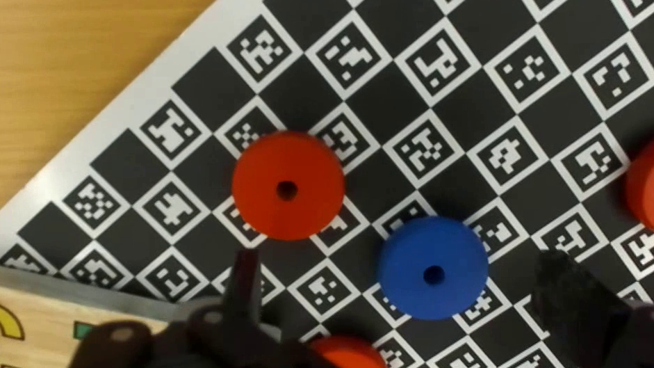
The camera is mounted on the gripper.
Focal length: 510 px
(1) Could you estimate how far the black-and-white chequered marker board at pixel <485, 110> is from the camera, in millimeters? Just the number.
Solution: 168
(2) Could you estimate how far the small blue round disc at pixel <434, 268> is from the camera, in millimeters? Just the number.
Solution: 182
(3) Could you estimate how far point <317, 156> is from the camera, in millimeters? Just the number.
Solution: 162
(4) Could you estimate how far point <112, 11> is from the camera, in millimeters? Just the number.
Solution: 161
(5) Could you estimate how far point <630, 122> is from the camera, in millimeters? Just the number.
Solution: 171
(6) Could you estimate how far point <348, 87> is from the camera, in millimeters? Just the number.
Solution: 165
